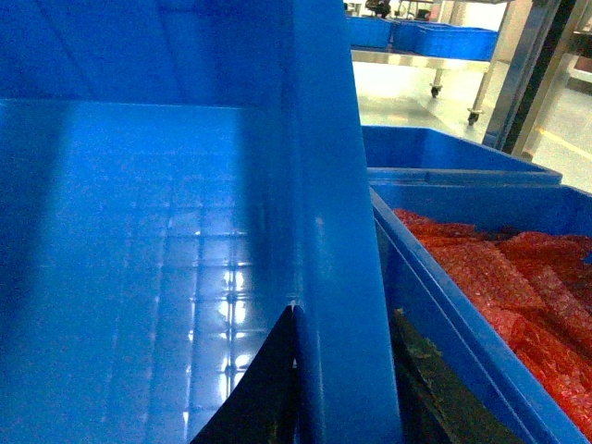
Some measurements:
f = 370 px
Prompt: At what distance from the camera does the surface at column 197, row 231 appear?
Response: About 24 cm.

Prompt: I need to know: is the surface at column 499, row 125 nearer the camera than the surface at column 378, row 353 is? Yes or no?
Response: No.

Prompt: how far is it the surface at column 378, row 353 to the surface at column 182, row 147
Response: About 23 cm.

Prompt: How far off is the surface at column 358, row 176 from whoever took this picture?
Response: About 9 cm.

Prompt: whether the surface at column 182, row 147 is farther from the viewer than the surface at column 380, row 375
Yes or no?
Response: Yes.

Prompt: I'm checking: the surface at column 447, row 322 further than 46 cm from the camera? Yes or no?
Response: No.

